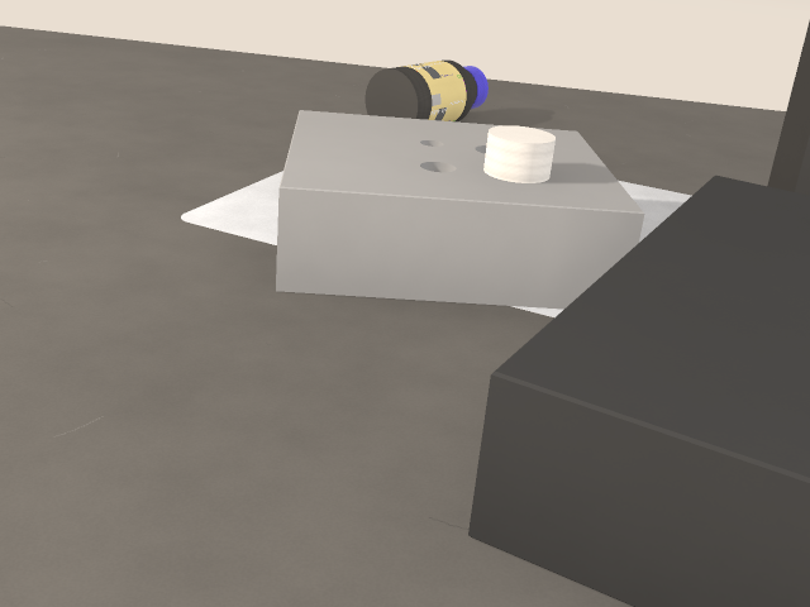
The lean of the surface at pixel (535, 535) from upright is 0°.
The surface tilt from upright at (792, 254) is 90°.
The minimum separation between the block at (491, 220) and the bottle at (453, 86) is 0.12 m.
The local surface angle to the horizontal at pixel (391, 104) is 90°.
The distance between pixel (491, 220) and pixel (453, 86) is 0.28 m.
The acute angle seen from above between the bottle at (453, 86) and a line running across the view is 52°.
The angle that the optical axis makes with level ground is 24°.
